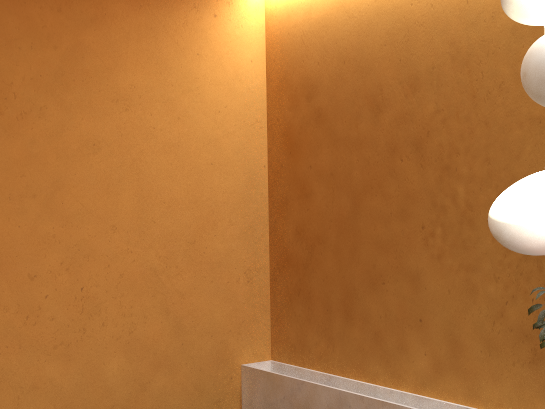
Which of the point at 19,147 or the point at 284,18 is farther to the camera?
the point at 284,18

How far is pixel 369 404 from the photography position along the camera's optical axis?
499cm

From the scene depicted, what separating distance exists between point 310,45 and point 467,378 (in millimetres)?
2356

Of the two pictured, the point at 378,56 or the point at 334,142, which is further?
the point at 334,142

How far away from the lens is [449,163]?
4.79 m

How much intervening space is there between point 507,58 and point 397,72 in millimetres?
801

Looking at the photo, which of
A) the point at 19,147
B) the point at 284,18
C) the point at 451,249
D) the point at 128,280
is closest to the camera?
the point at 451,249

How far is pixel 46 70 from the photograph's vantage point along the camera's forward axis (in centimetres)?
525

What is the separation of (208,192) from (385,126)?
1.35m

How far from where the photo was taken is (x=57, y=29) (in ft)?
17.3

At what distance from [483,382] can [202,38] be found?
112 inches

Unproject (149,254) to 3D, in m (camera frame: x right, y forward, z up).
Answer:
(-0.78, 5.64, -0.32)

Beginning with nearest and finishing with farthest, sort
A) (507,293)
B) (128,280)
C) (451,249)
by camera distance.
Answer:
(507,293) → (451,249) → (128,280)

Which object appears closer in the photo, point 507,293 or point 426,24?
point 507,293

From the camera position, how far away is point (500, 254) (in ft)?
14.8

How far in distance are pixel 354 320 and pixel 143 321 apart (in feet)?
4.35

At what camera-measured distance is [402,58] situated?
507cm

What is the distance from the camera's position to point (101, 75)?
5452 mm

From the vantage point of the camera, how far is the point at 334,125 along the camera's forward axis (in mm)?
5577

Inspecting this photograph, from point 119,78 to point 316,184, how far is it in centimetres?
142

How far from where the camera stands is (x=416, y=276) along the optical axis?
5.02 metres

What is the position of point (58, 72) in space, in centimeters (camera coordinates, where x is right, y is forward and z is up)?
(-128, 529, 79)

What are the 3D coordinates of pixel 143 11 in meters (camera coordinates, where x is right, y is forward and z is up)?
(-0.82, 5.62, 1.23)
